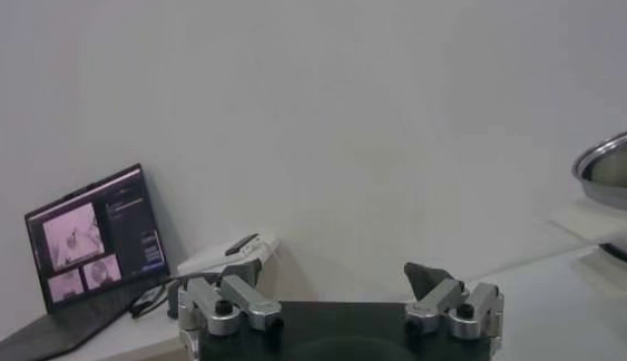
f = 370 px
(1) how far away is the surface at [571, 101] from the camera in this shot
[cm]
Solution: 59.4 cm
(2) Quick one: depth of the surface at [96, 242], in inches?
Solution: 32.6 in
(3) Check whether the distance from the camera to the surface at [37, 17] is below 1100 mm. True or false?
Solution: true
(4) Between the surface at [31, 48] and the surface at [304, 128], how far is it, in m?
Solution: 0.647 m
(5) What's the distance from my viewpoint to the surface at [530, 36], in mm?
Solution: 589 mm
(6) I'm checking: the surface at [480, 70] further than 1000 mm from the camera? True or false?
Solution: false
